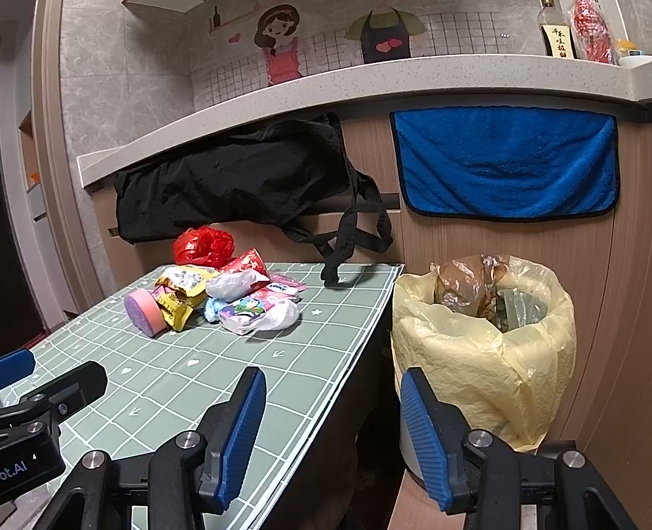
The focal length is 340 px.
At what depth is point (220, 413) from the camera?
0.09m

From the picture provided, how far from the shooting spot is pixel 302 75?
1055 millimetres

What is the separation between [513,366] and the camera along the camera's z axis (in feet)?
0.92

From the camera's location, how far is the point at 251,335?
413mm

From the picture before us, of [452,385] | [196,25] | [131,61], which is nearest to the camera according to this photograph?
[452,385]

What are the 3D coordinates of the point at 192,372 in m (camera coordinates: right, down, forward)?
(-0.155, 0.122, 0.349)

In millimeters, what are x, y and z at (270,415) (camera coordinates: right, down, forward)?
(-51, 135, 277)

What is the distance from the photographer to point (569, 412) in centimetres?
50.6

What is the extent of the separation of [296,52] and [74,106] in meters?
0.79

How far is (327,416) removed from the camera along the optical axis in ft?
0.92

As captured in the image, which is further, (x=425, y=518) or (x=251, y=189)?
(x=251, y=189)

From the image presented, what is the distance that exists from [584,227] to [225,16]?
1.43 m

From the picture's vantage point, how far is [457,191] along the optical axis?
467 millimetres

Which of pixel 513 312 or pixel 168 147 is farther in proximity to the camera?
pixel 168 147

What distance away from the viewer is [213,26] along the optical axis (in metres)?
1.09

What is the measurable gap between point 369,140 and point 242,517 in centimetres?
51.3

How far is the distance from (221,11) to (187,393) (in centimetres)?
143.9

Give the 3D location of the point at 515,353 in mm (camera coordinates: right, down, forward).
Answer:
(187, 85, 283)

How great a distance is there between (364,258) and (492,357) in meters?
0.33

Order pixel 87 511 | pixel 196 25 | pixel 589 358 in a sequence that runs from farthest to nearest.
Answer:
pixel 196 25 → pixel 589 358 → pixel 87 511

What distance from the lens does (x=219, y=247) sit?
21.60 inches

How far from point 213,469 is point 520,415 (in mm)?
343

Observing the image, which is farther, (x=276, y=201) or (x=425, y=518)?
(x=276, y=201)
